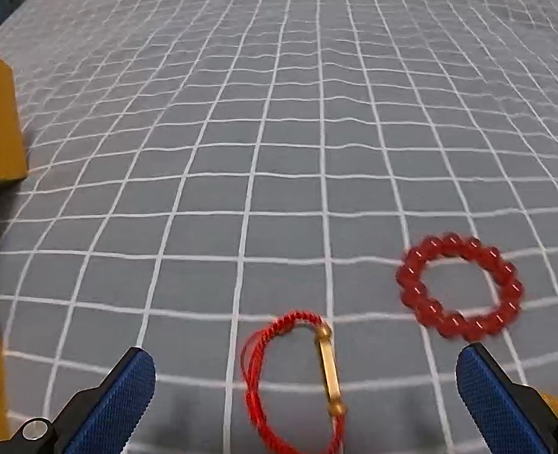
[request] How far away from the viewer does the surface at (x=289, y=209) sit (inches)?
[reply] Somewhere near 9 in.
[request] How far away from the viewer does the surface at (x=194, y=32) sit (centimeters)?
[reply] The depth is 49 cm.
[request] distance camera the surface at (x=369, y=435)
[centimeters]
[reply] Looks like 14 cm.
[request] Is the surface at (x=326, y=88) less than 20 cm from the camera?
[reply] No.
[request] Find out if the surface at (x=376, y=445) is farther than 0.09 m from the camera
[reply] Yes.
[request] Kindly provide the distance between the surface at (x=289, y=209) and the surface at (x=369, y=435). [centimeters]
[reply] Approximately 14 cm.
